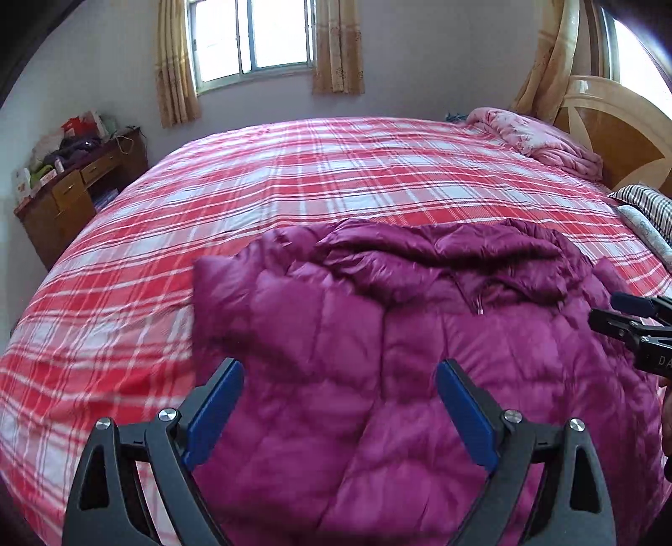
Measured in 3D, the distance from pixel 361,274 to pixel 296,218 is 160 millimetres.
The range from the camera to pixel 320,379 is 136 millimetres.
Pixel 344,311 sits 166 millimetres from the camera.
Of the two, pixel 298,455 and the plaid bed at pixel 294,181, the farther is the plaid bed at pixel 294,181.
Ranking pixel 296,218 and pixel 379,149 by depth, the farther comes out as pixel 379,149.
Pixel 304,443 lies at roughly 112 millimetres from the camera.
